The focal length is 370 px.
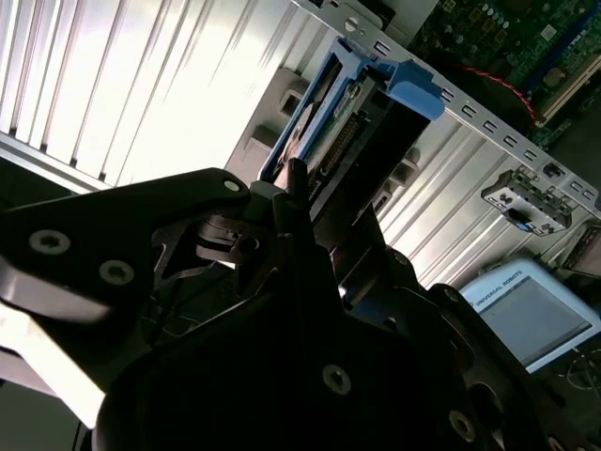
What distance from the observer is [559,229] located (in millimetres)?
374

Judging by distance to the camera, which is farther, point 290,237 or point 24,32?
point 24,32

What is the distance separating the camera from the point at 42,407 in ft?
4.823

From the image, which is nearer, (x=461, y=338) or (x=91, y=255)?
(x=91, y=255)

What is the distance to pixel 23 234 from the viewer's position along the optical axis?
67mm

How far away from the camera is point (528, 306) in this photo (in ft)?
1.840

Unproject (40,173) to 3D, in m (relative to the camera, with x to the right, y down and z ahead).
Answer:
(-0.351, -0.068, 0.499)

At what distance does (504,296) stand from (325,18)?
48.4 centimetres

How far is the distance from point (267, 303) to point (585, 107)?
19.56 inches

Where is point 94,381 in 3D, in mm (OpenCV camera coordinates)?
(-34, 26, 61)

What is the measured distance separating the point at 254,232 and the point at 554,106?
0.446 m

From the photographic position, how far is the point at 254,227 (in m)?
0.109

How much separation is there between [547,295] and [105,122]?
66.1 centimetres

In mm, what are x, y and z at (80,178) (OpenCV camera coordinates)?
(-299, -62, 503)

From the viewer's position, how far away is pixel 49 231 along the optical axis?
0.070 metres

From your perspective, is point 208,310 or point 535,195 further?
point 208,310

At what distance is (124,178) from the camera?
50.5 cm

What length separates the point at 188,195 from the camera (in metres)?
0.097

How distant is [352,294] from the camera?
125 millimetres

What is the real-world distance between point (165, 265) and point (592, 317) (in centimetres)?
67.3

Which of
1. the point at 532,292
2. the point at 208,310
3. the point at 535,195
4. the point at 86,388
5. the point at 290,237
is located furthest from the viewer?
the point at 208,310

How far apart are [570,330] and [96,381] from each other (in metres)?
0.720

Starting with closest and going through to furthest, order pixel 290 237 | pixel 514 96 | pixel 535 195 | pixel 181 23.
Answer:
pixel 290 237 < pixel 514 96 < pixel 535 195 < pixel 181 23
